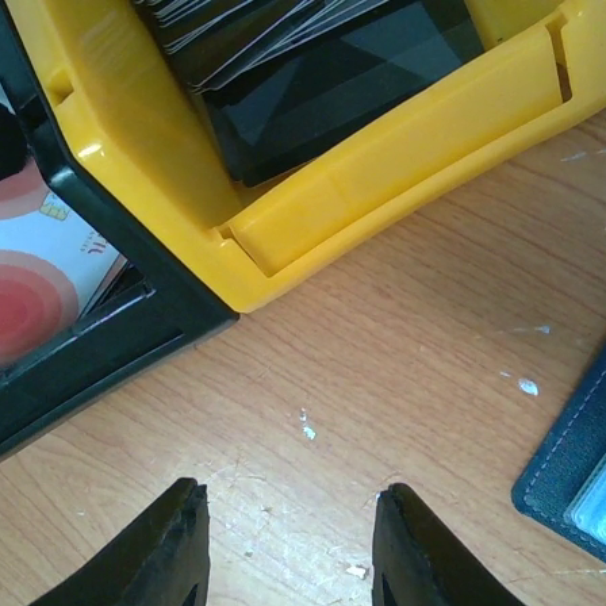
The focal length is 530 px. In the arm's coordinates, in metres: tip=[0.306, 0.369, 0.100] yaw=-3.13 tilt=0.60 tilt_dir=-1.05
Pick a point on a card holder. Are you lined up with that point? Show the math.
Card holder: pixel (601, 406)
Going straight down, the gripper lands at: (381, 427)
Gap right in the image ≈ 0.065 m
Gap up in the image ≈ 0.008 m
Image right, in the arm's axes = (cos(yaw), sin(yaw)) = (cos(-3.13), sin(-3.13)) = (-1.000, -0.012)
Image up, in the arm's axes = (-sin(yaw), cos(yaw)) = (0.012, -1.000)
Move = gap right * image right + gap up * image up = 0.065 * (-1.000, -0.012) + 0.008 * (0.012, -1.000) = (-0.065, -0.009) m
Goal = tip + move = (0.306, 0.369) + (-0.065, -0.009) = (0.241, 0.360) m
Length of the move = sqrt((-0.065)^2 + (-0.009)^2) = 0.066 m
Lined up (within 0.02 m)? 0.066 >= 0.02, so no
